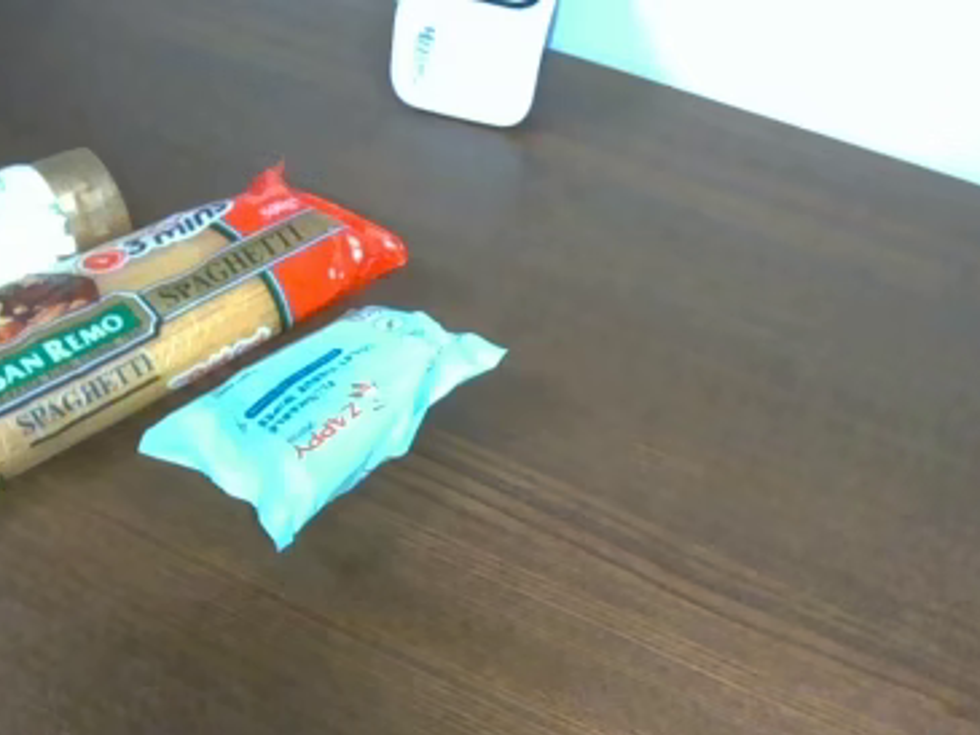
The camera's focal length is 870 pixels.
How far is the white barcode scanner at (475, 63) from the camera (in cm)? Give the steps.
Physical size ≈ 9.0 cm
Edge pixels: (393, 63), (538, 63)
Size in pixels = 538 − 393 = 145 px
Depth = focal length × physical size ÷ size in pixels = 870 × 9.0 ÷ 145 = 54.0 cm
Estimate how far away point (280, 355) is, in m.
0.35
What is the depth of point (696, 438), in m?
0.40
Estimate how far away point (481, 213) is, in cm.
48.9
